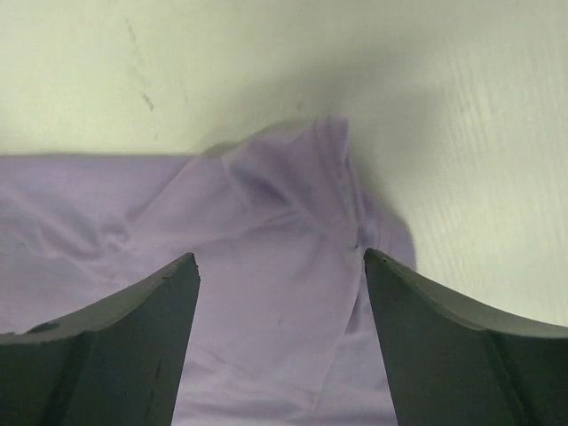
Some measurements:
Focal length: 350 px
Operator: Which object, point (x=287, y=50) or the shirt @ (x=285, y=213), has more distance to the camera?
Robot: shirt @ (x=285, y=213)
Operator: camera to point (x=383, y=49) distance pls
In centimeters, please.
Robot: 17.9
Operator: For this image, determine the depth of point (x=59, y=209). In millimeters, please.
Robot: 277
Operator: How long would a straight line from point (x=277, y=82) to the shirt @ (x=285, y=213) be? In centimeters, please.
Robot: 7.9
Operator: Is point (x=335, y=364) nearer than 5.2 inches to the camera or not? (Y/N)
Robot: N
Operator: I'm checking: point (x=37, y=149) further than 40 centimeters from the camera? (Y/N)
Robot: N
